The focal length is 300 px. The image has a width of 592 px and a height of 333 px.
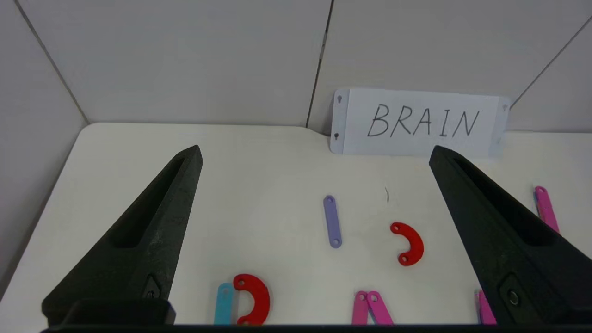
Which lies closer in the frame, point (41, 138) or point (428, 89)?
point (41, 138)

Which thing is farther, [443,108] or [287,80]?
[443,108]

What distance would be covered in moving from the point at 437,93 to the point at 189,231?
49.2cm

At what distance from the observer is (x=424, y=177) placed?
0.545 m

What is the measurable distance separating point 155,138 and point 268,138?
0.207 m

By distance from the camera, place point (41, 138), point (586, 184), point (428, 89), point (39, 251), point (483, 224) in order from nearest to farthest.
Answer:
point (483, 224)
point (39, 251)
point (41, 138)
point (428, 89)
point (586, 184)

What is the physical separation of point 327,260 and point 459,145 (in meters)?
0.368

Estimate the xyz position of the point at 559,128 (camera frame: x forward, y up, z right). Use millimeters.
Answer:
(658, 79, 595)

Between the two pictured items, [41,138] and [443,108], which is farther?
[443,108]

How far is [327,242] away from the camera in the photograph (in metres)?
0.450

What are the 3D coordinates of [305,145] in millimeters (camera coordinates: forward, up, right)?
(564, 34, 24)

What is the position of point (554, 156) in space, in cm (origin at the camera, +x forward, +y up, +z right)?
(61.9, 1.7, 54.8)

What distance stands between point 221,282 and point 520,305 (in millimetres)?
383

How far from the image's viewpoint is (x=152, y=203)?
89mm

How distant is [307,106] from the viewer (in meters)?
0.552

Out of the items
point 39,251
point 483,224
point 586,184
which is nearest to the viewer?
point 483,224

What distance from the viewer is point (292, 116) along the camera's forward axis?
0.571 meters

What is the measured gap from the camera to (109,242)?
2.94 inches

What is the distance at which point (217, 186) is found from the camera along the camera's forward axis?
19.36 inches

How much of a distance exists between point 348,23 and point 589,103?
21.84 inches

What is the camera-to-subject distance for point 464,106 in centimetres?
56.9

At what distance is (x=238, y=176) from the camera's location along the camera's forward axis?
50.7 centimetres

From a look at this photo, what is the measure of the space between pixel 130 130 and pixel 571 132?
0.942 m
